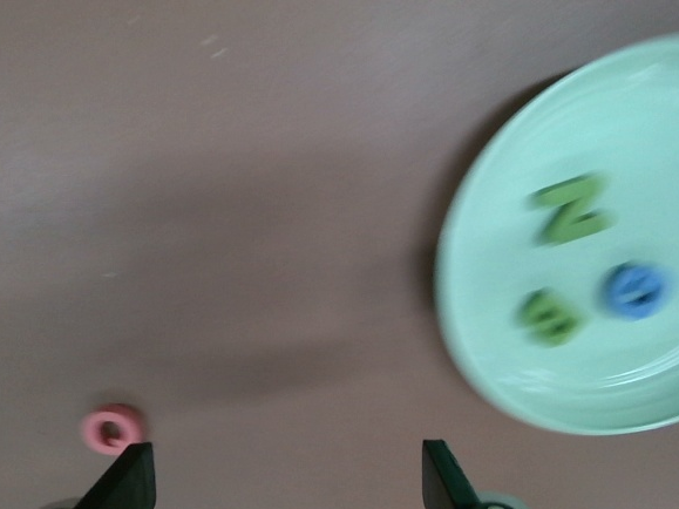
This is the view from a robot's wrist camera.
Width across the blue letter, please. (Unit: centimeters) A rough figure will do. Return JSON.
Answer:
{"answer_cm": 3}
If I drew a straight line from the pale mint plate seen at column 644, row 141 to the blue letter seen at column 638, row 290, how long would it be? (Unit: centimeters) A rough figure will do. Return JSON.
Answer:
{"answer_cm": 8}
